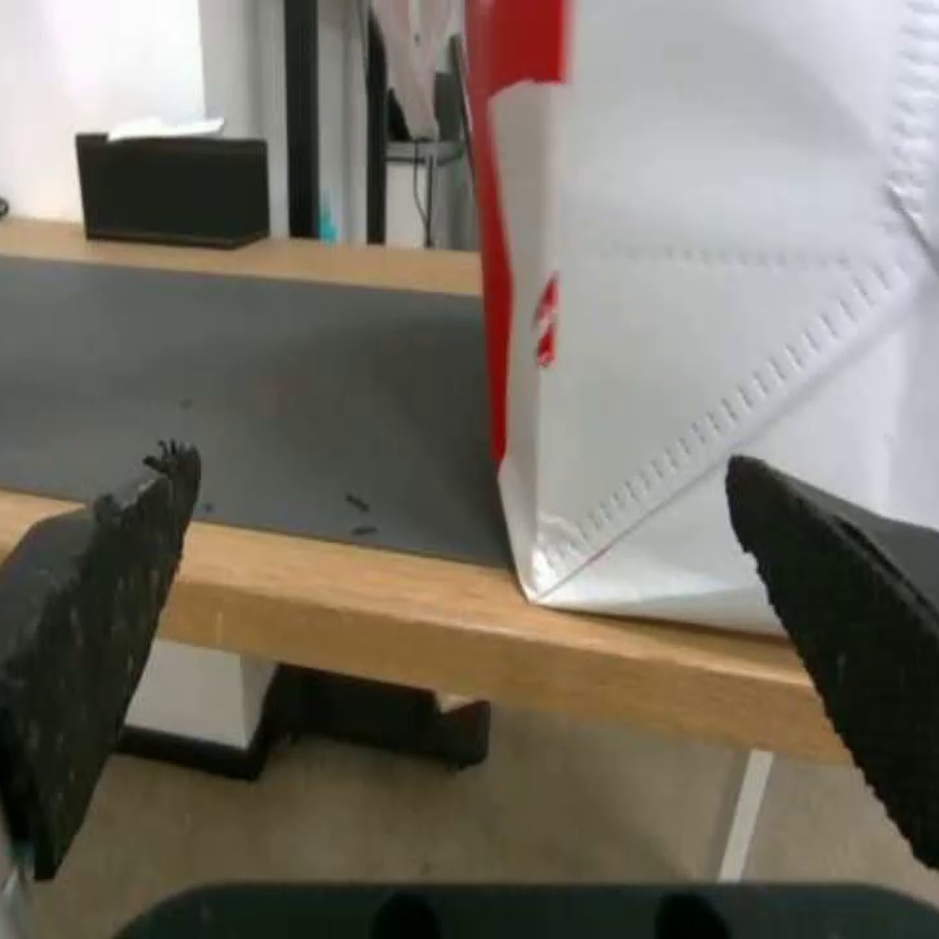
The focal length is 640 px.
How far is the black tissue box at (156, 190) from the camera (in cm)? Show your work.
True size ≈ 22.9 cm
Opposite edges: (81, 188), (267, 194)
Size in the image = √((267 - 81)² + (194 - 188)²) = 186 px
Depth = focal length · true size / size in the image = 640 · 22.9 / 186 = 78.8 cm
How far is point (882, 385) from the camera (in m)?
0.199
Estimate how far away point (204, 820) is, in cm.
114.7
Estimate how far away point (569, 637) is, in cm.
24.4
